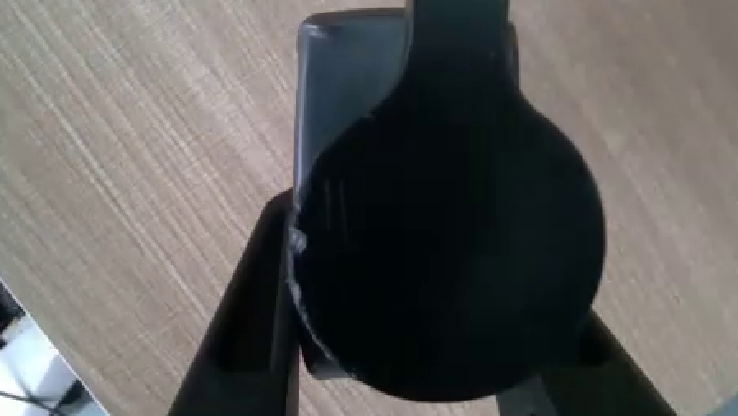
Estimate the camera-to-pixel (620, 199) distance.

About 24.7 cm

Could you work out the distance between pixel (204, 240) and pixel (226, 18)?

About 9.7 cm

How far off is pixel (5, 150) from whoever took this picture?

About 22.5 cm

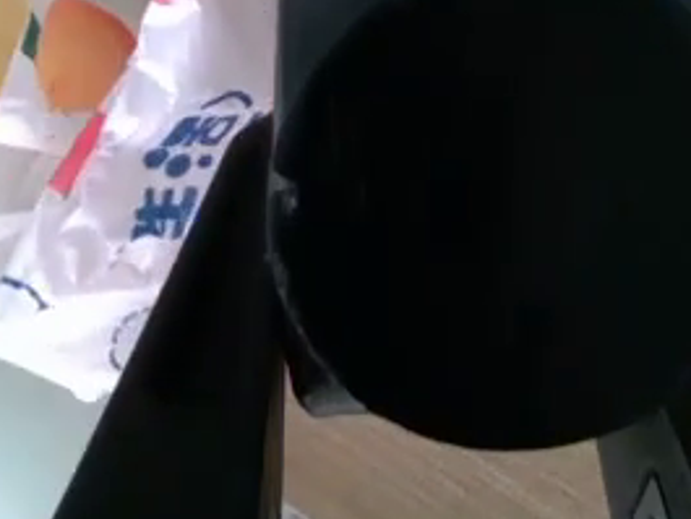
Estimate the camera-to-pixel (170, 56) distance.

About 22.8 cm

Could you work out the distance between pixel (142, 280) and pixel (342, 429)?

About 10.2 cm

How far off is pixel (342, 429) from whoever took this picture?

About 33.4 cm

